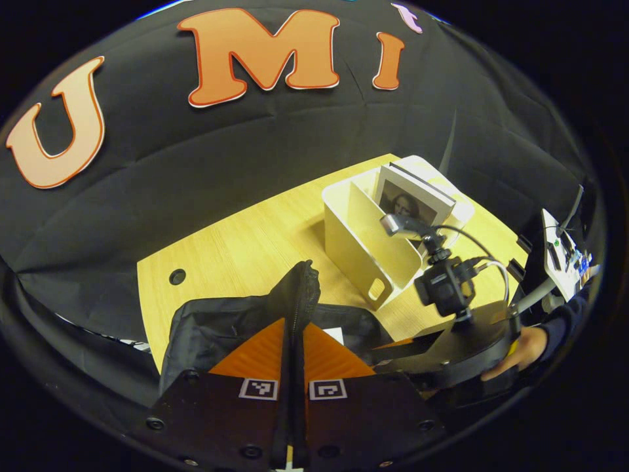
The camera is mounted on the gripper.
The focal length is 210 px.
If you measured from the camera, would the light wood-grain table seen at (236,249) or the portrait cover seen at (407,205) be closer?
the portrait cover

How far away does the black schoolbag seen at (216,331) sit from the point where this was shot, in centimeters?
approx. 32.4 centimeters

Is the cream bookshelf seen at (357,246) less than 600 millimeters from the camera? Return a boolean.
true

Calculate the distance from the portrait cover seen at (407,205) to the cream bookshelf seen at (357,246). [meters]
approx. 0.150 meters

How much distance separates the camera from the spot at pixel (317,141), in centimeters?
approx. 56.9 centimeters

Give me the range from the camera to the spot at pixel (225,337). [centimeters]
approx. 32.0 centimeters

